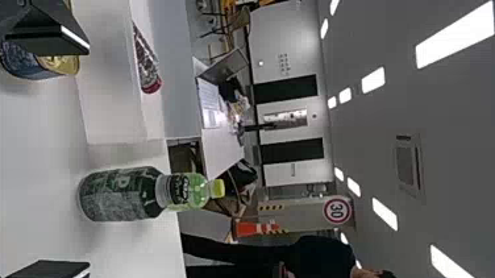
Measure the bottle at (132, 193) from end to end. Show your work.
True span ~ 21.6 cm
Edge pixels: (78, 198), (224, 187)
Span in the image = sqrt((224 - 78)**2 + (198 - 187)**2) = 146 px
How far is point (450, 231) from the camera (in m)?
3.031
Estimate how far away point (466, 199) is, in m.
2.720
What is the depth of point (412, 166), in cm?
363.5
